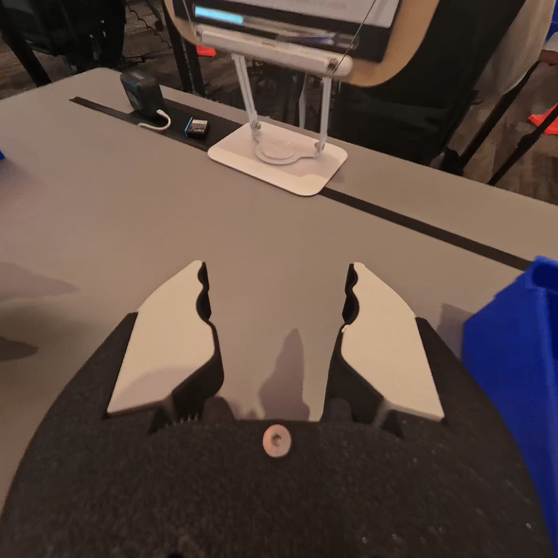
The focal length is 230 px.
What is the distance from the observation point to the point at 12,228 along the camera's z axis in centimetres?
32.0

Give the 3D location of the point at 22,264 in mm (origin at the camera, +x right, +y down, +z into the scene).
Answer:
(-318, -19, 290)

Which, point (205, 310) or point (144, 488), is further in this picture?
point (205, 310)

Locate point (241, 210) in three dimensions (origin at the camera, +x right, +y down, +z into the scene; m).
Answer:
(-0.057, -0.103, 0.354)

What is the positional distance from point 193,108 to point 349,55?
40.6 cm

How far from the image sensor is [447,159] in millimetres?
1576

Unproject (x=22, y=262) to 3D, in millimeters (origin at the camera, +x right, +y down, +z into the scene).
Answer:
(-319, -20, 291)

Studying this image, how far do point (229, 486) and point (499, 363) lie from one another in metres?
0.228

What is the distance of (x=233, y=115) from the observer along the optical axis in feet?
1.689

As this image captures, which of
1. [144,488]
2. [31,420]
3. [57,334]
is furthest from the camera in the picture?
[57,334]

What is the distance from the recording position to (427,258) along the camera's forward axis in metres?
0.315

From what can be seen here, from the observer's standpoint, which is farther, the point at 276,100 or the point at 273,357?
the point at 276,100

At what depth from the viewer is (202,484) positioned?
4.3 cm

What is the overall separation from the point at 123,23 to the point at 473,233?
9.748 feet

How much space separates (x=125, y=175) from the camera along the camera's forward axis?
39.0 cm

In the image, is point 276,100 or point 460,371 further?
point 276,100

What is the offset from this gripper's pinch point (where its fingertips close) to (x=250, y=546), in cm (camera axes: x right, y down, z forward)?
(-0.4, 5.1, -10.7)

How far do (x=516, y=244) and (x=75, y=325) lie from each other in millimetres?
571

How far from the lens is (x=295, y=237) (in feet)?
1.078

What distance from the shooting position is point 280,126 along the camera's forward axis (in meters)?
0.492

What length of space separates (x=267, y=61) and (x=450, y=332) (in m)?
0.395

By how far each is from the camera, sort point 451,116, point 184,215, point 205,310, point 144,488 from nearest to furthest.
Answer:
point 144,488
point 205,310
point 184,215
point 451,116

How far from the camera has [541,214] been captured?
37.0 cm

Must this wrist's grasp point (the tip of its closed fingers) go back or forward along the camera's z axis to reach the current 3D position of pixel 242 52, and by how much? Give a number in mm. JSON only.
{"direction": "forward", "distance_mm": 153}

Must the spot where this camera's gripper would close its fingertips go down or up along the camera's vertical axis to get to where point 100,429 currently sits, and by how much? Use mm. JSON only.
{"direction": "down", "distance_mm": 44}

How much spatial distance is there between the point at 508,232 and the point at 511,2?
0.746 m

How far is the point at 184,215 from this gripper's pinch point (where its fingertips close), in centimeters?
26.0
